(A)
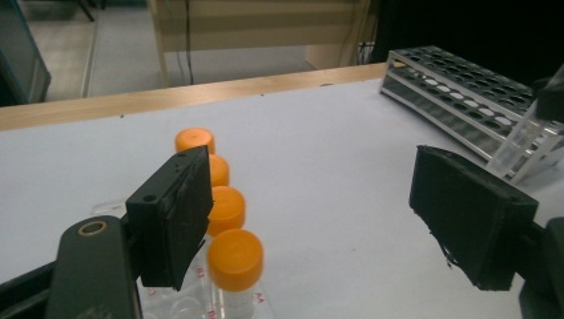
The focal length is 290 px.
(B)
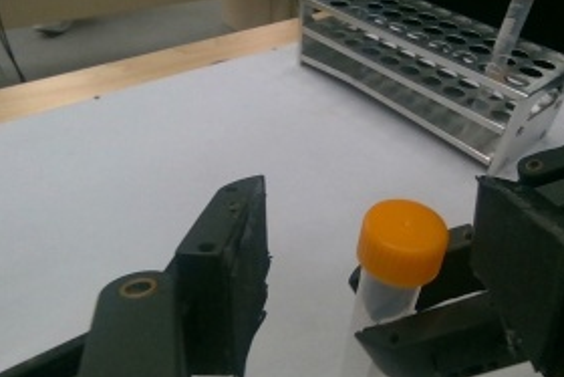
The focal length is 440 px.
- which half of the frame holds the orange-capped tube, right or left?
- right
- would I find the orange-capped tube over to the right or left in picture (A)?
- left
